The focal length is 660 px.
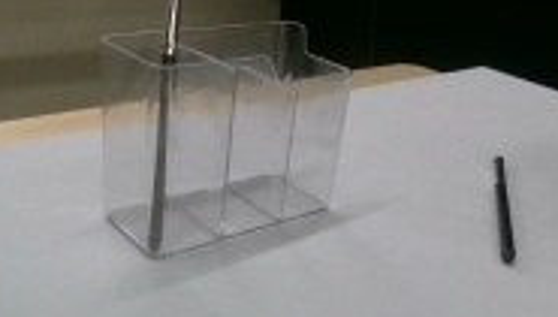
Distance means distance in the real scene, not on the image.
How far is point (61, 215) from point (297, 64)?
0.163m

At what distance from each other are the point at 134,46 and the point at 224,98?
6.1 cm

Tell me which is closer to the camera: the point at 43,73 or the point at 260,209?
the point at 260,209

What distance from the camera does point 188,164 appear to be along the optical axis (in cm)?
31.7

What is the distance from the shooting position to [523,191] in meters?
0.463

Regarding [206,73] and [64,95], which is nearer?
[206,73]

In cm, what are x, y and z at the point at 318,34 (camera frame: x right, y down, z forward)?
(8.6, -28.3, 157.6)

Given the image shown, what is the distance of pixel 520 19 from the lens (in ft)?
4.282

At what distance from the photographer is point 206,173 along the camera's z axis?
0.326 m

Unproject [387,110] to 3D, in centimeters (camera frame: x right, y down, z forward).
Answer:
(9.2, -4.0, 58.6)

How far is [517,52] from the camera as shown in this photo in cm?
131.8

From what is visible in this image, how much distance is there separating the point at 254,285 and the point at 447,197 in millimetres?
174

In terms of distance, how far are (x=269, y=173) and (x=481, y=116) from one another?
0.307m

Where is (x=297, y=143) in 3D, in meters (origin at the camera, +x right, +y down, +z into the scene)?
(0.009, -0.008, 0.361)

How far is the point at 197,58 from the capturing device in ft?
1.137

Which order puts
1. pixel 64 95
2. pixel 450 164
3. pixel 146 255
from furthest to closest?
pixel 64 95
pixel 450 164
pixel 146 255

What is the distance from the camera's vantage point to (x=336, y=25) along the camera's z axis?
160.5 cm

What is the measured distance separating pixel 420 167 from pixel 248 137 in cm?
18.6

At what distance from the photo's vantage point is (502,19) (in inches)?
52.78

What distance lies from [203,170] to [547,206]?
0.245 metres

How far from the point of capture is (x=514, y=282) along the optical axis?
0.351 meters

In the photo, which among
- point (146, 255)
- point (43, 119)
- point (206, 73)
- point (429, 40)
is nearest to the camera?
point (206, 73)

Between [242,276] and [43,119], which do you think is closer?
[242,276]
